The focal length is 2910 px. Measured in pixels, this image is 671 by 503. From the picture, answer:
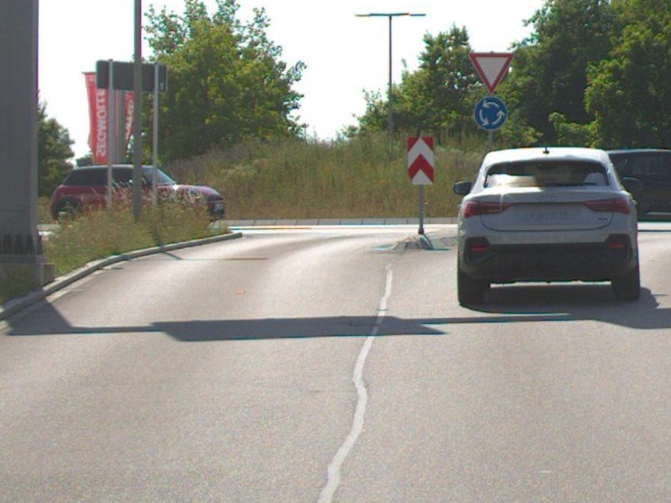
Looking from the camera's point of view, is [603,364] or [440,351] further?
[440,351]

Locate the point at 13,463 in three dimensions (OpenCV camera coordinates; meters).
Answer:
(-1.68, 1.10, 15.31)

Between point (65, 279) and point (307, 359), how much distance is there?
37.1 ft

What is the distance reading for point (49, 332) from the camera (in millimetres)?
26297

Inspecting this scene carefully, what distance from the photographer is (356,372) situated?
20718 millimetres

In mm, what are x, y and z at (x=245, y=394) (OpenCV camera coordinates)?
(-593, 945, 19383)

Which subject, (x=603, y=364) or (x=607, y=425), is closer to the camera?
(x=607, y=425)

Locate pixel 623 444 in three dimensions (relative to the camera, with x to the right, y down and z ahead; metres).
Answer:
(1.53, 1.02, 15.45)

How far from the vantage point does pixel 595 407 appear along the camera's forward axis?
702 inches

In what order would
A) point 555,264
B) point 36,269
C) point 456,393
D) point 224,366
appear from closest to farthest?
1. point 456,393
2. point 224,366
3. point 555,264
4. point 36,269

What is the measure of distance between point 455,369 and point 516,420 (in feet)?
12.8

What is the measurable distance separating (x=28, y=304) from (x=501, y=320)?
17.7ft

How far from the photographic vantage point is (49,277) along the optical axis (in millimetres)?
32521

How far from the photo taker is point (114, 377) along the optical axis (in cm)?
2113

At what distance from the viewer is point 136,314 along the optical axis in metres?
28.7

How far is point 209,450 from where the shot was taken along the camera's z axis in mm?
15666

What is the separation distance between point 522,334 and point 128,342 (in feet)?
11.0

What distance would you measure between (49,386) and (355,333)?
17.0 feet

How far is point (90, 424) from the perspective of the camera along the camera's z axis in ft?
57.6

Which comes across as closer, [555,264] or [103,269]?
[555,264]

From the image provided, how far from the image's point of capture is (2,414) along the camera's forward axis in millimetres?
18411

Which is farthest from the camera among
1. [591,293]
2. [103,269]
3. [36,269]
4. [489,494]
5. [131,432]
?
[103,269]

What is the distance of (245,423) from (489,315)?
33.1 ft
